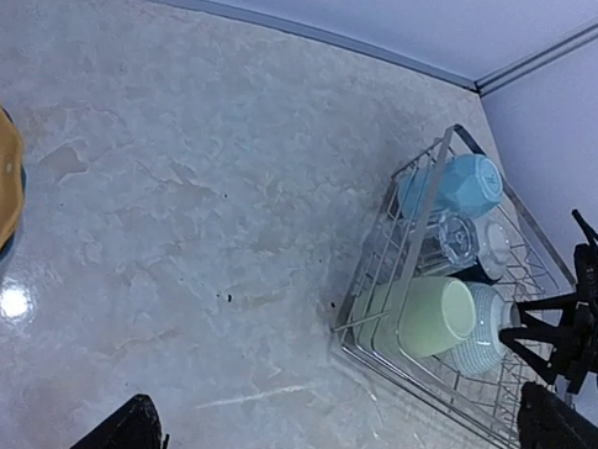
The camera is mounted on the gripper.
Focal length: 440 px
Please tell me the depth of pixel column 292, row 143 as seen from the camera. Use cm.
48.3 centimetres from the camera.
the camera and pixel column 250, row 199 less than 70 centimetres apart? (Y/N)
Y
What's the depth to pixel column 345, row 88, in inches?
About 22.4 inches.
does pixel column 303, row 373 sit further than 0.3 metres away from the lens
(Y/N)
Y
